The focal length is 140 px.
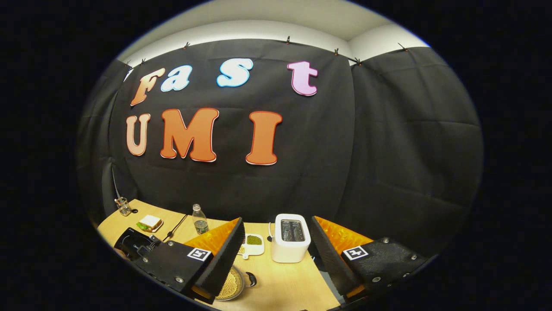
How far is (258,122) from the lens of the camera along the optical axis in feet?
2.283

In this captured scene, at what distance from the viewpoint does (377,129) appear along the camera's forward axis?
0.622 m

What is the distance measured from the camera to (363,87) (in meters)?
0.650

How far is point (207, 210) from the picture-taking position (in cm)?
76.9

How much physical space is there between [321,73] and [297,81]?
0.199 meters

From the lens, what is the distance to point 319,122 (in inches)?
28.57

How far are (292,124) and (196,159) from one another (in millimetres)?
561

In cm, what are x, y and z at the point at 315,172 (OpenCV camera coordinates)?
(24.7, 2.1, 78.6)

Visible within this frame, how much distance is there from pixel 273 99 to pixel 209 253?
77.5cm

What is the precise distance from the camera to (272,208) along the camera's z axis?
811 mm

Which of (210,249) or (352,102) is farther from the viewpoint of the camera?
(352,102)

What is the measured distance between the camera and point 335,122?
73.4 centimetres

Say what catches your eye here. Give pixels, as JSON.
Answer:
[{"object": "pot", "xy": [230, 283]}, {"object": "white toaster", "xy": [291, 237]}, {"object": "cooktop", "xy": [133, 243]}]

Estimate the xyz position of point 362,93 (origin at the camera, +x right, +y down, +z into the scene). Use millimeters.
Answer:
(587, -560, 667)

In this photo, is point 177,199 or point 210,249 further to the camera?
point 177,199

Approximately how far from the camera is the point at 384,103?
54.9cm

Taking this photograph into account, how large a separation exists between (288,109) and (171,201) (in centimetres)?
95.8
